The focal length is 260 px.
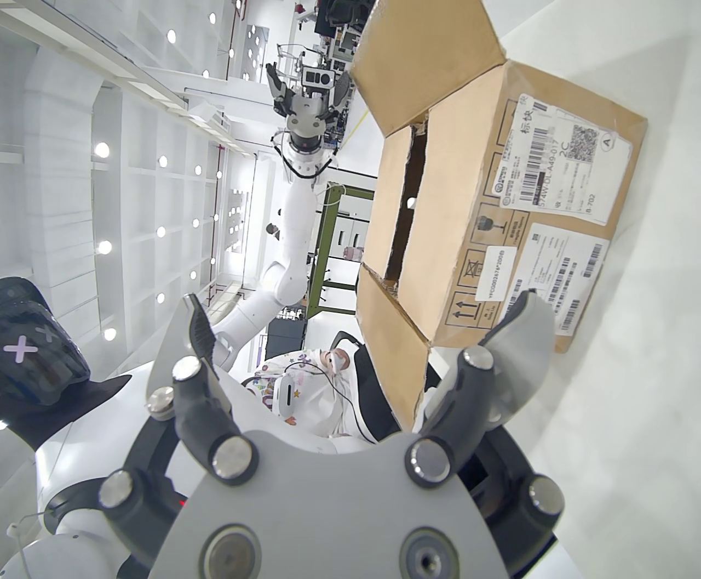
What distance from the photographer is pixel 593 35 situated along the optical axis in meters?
0.25

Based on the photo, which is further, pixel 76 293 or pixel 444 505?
pixel 76 293

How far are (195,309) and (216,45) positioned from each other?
26.473ft

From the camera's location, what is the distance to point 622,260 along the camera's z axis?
21.8 centimetres

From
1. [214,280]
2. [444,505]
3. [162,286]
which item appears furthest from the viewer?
[214,280]

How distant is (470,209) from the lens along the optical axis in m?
0.20

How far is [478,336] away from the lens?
0.24 metres

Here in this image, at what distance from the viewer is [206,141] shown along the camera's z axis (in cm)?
659.2

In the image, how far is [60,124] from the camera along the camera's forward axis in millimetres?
3335

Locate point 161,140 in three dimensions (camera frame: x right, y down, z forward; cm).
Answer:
(-364.1, -275.9, 511.5)

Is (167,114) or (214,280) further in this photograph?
(214,280)

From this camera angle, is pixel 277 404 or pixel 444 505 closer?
pixel 444 505

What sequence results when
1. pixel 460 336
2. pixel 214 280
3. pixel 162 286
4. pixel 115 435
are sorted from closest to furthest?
pixel 460 336 < pixel 115 435 < pixel 162 286 < pixel 214 280

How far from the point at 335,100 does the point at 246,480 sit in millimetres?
506

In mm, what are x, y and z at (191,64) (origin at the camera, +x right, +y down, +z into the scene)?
(-3056, -4358, 5076)

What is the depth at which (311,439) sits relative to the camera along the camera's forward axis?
0.52 m

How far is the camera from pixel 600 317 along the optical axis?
232mm

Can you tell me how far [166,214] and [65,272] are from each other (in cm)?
227.9

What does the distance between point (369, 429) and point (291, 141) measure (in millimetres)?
942

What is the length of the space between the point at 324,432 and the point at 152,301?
6042 millimetres

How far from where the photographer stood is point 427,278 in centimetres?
26.4

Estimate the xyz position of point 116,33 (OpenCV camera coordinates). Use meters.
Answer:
(-3.334, -3.632, 3.458)

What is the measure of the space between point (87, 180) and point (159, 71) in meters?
2.31
